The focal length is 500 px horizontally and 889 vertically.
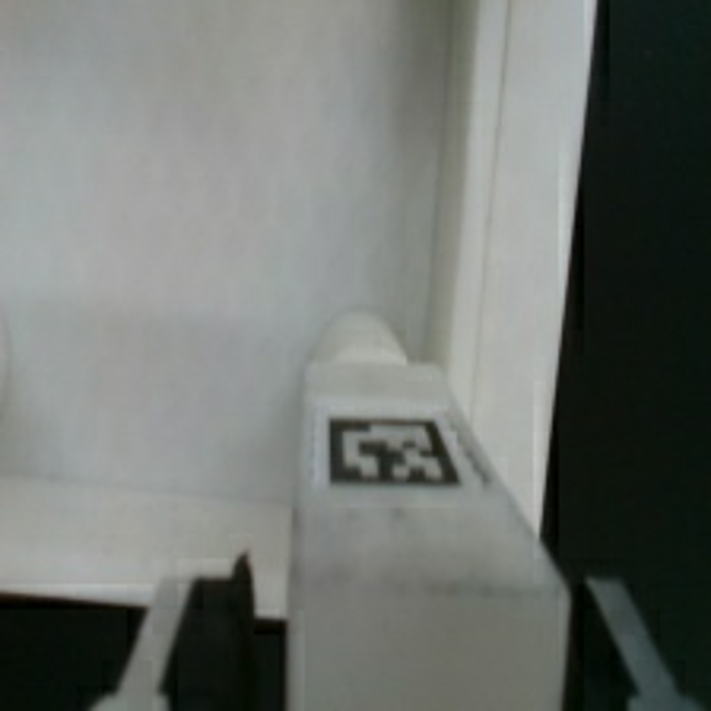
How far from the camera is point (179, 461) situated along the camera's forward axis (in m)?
0.152

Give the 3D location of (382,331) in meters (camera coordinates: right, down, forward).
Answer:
(0.006, -0.003, 0.142)

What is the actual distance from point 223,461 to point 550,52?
0.362 ft

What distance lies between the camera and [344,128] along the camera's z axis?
14.4 cm

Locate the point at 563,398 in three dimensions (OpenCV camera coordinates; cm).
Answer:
(6.4, 0.9, 16.0)

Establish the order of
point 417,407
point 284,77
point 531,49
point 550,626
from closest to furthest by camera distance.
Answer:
point 550,626 → point 417,407 → point 531,49 → point 284,77

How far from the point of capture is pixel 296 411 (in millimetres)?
153

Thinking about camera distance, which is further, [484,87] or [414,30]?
[414,30]

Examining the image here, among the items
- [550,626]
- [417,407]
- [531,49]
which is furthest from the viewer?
[531,49]

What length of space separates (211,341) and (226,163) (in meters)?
0.030

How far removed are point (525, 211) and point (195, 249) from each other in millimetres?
91

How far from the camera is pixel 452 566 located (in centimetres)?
6.1

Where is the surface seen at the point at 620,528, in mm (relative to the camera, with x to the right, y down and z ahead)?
(86, 33, 167)

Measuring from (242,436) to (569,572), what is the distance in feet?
0.360

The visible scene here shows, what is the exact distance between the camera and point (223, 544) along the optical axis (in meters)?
0.137

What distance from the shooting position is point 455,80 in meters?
0.136

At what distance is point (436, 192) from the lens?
14.8 centimetres

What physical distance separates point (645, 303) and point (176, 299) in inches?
5.65

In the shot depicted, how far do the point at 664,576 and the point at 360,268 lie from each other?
119mm

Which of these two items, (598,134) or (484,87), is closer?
(484,87)

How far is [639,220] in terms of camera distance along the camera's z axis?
6.08 inches

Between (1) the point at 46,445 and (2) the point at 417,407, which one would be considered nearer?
(2) the point at 417,407

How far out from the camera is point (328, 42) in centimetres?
14.1
